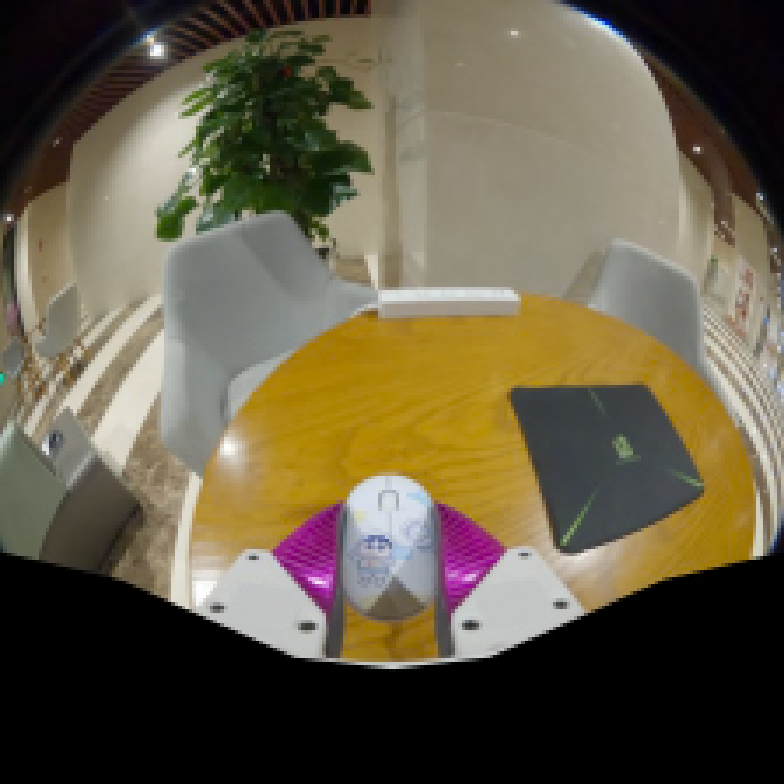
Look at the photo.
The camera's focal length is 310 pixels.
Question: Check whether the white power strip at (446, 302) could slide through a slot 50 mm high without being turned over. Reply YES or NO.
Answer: YES.

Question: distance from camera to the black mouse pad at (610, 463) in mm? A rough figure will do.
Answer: 248 mm.

